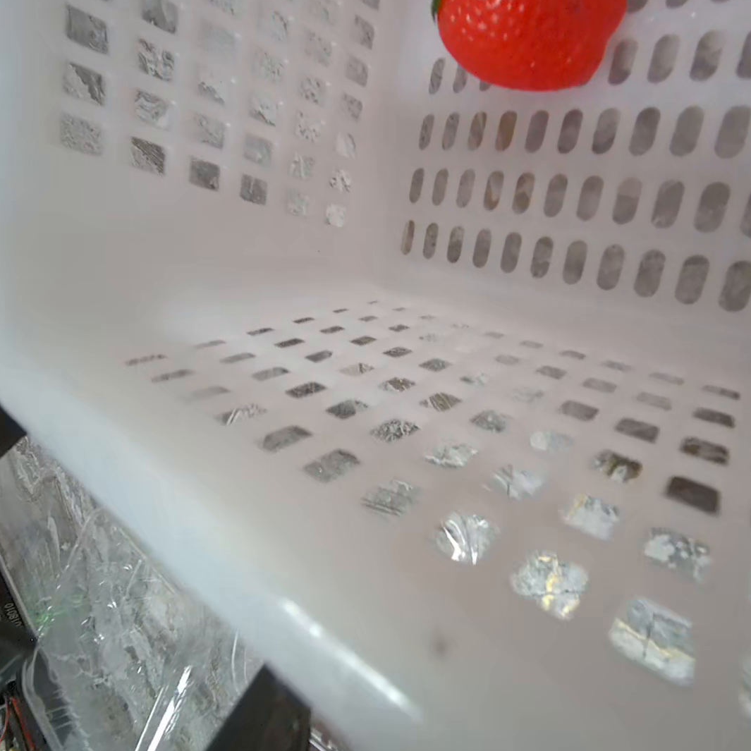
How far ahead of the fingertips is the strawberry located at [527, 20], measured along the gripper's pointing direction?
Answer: 71 millimetres
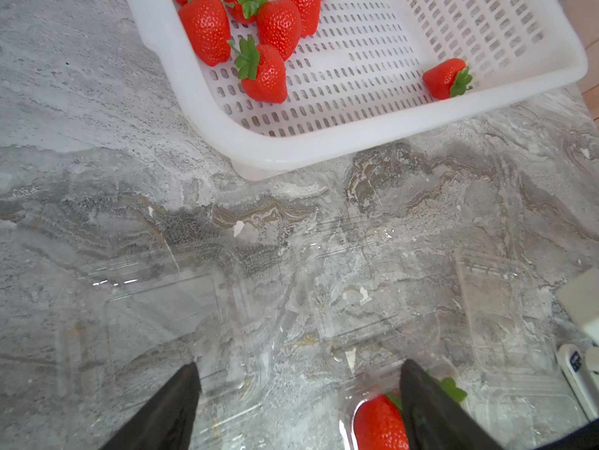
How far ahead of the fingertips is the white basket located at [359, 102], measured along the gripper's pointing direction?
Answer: 218 millimetres
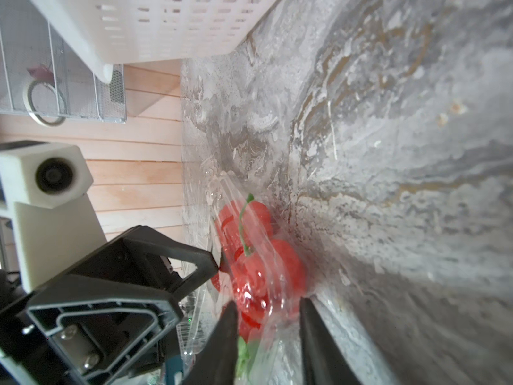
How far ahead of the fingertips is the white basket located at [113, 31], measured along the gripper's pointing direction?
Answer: 76 millimetres
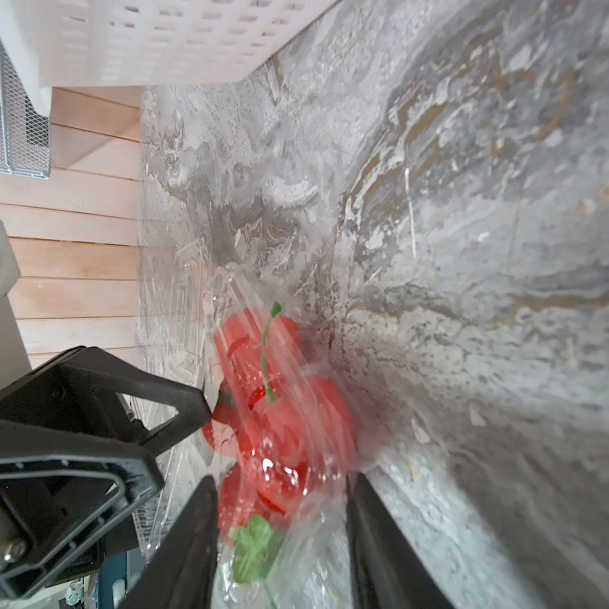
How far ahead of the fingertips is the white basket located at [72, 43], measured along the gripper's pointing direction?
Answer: 81 millimetres
